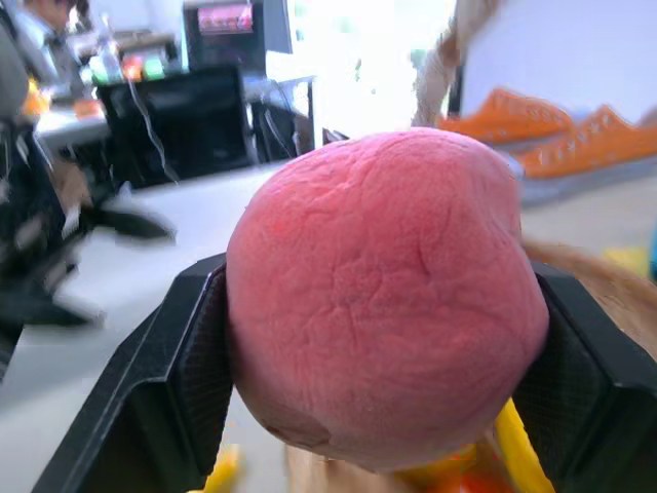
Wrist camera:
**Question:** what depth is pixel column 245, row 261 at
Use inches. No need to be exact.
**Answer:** Roughly 3 inches.

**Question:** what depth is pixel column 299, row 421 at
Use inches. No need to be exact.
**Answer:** Roughly 3 inches.

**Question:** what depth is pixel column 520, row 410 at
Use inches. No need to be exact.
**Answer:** Roughly 3 inches.

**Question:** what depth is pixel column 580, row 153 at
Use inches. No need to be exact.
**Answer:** Roughly 19 inches.

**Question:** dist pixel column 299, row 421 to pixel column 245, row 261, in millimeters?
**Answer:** Straight line: 29 millimeters.

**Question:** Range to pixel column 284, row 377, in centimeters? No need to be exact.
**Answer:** It's 7 centimeters away.

